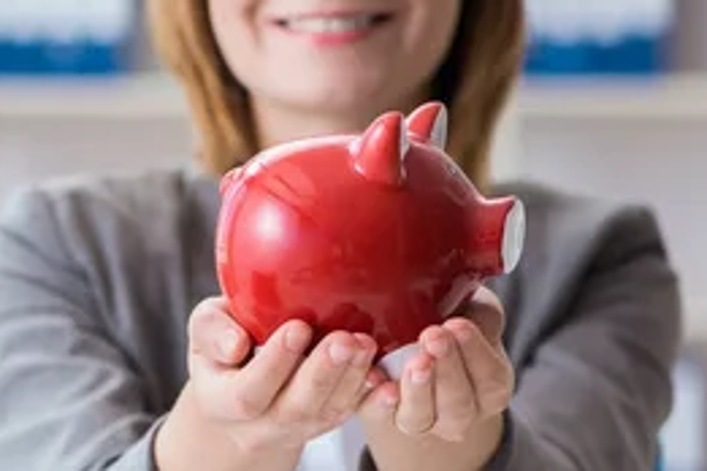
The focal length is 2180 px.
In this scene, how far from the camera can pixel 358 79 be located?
151 centimetres

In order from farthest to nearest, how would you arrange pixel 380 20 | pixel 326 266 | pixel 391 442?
1. pixel 380 20
2. pixel 391 442
3. pixel 326 266

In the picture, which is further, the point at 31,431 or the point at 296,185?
the point at 31,431

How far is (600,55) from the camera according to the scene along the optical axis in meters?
4.19

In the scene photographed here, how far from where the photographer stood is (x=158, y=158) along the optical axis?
4380 mm

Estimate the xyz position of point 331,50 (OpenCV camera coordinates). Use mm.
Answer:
(-15, -127, 1494)

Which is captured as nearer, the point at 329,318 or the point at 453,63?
the point at 329,318

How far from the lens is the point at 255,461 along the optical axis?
3.91ft

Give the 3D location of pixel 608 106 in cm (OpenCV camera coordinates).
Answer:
(48, -24, 418)

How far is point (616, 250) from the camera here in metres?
1.63

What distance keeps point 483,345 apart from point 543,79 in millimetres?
3163

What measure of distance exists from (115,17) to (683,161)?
122 centimetres

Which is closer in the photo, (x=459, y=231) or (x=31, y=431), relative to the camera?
(x=459, y=231)

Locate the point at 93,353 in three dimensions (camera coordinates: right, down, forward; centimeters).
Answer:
(-18, 8, 151)

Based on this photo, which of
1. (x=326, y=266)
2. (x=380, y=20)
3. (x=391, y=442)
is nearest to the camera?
(x=326, y=266)

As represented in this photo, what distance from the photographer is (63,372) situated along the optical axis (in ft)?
4.84

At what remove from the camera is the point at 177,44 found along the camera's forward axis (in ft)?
5.35

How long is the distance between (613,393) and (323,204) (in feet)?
1.80

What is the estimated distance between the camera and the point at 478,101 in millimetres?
1652

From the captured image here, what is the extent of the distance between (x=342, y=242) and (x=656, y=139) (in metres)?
3.52

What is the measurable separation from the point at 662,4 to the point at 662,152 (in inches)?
15.9

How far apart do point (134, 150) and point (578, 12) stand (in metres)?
0.93

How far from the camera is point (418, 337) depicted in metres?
1.05
